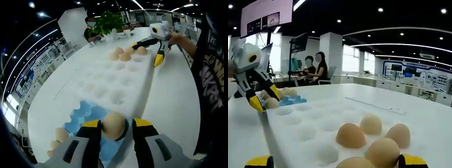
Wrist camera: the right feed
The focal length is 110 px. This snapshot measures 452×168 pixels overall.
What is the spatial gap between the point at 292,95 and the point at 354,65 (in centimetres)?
586.5

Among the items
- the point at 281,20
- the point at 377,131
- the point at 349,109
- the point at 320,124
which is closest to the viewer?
the point at 377,131

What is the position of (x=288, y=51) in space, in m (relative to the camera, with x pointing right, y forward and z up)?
(-2.169, 4.308, 1.458)

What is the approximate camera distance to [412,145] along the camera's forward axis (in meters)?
0.128

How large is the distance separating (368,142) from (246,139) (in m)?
0.232

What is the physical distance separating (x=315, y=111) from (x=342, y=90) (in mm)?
516

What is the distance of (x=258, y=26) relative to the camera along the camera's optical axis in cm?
68.1

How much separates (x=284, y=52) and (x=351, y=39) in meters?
3.272

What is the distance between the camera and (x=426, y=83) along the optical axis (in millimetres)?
2453

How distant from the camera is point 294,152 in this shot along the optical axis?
0.358 ft

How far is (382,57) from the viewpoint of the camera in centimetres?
631.0

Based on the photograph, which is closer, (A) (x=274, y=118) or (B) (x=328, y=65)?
(A) (x=274, y=118)

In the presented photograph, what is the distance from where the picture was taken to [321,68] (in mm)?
2366

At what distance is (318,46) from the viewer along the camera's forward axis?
17.210 ft

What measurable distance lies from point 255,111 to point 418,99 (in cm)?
96.1

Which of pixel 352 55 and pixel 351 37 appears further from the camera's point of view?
pixel 352 55

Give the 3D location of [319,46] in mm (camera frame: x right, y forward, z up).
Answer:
(-984, 5259, 1873)

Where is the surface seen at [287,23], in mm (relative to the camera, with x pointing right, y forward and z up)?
(-384, 702, 482)

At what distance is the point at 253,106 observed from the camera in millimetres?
210

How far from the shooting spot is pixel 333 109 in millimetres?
273

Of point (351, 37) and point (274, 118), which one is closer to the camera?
point (274, 118)

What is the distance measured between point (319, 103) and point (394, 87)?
8.372ft

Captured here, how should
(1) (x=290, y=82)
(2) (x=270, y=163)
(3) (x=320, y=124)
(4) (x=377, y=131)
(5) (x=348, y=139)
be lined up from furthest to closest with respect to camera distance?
(1) (x=290, y=82) → (3) (x=320, y=124) → (4) (x=377, y=131) → (5) (x=348, y=139) → (2) (x=270, y=163)
